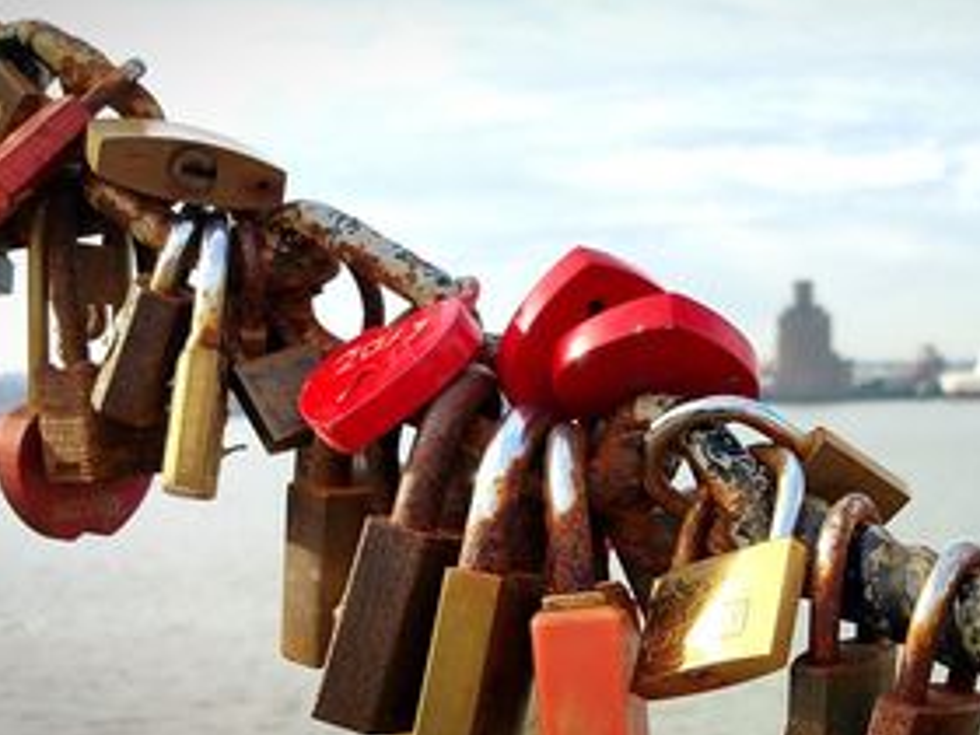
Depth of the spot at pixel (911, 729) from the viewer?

The camera sees the spot at pixel (911, 729) at a depth of 37.3cm.

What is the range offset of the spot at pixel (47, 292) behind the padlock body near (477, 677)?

Behind the padlock body near (477, 677), at a greater camera distance, sits the spot at pixel (47, 292), by 11.0cm.

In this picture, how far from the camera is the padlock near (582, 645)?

The z-distance from the camera to the padlock near (582, 645) is 39.0cm.

